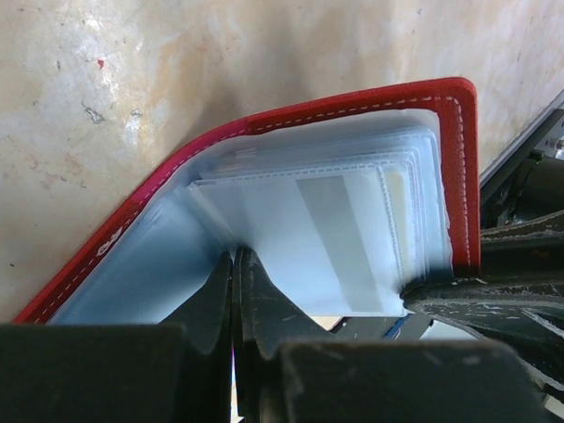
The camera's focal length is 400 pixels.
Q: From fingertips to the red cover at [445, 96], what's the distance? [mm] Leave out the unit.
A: 86
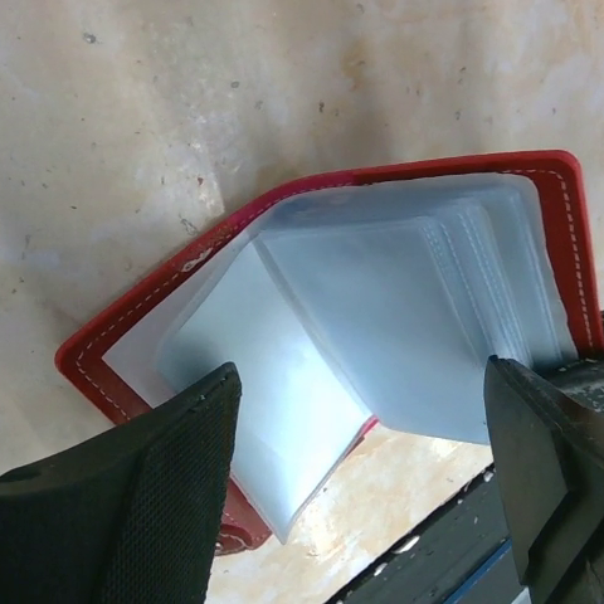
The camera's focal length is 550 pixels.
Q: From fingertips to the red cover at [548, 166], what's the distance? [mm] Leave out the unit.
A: 69
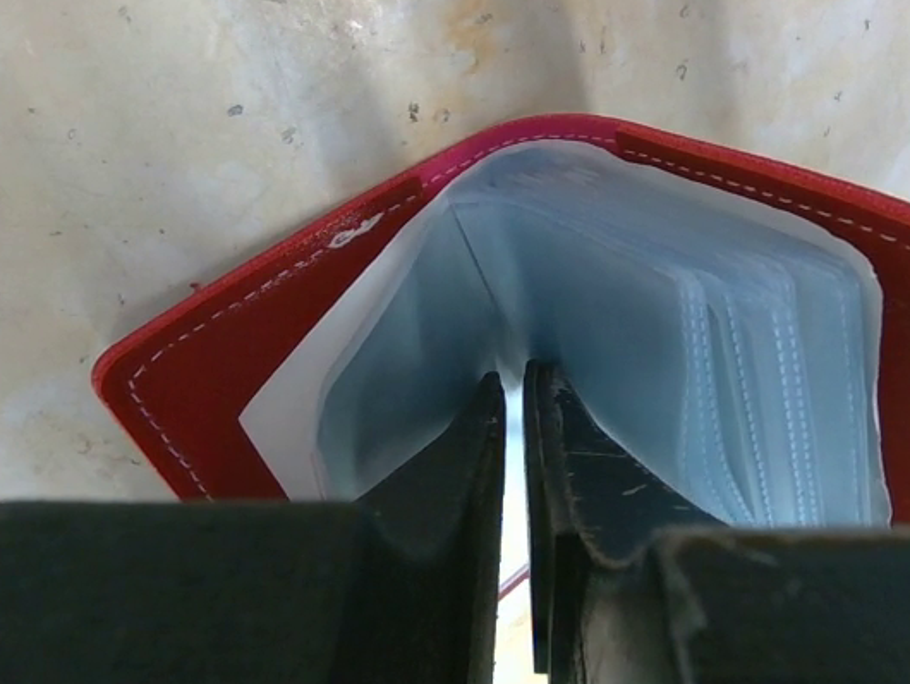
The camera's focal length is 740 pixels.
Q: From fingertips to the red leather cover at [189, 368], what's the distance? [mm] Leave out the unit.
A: 63
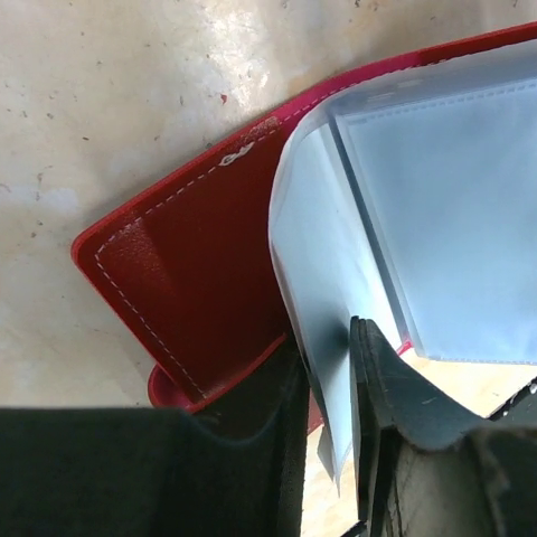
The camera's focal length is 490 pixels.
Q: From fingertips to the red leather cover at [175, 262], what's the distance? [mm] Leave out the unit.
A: 54
